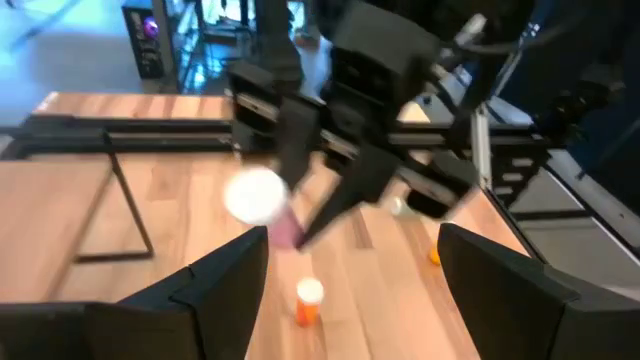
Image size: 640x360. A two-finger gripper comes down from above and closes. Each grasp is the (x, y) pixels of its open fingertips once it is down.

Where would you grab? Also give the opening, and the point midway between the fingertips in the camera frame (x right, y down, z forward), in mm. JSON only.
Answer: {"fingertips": [[286, 304], [328, 305]], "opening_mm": 45, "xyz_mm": [-16, 127, 338]}

